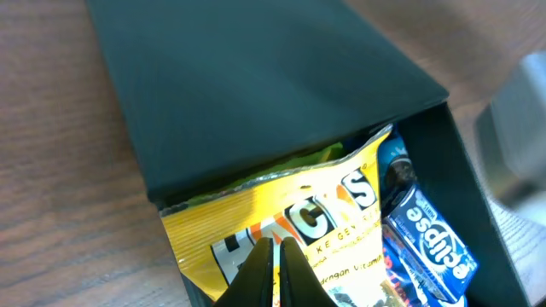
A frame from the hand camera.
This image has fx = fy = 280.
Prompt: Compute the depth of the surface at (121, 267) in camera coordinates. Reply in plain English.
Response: It's 17.1 cm away.

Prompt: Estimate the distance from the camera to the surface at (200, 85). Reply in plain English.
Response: Roughly 15.3 cm from the viewpoint.

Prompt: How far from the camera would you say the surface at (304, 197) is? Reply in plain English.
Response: Its depth is about 12.9 cm.

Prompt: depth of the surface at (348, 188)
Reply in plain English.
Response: Somewhere near 14.0 cm.

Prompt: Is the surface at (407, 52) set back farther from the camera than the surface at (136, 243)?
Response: yes

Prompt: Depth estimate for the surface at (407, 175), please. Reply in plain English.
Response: Somewhere near 21.2 cm.

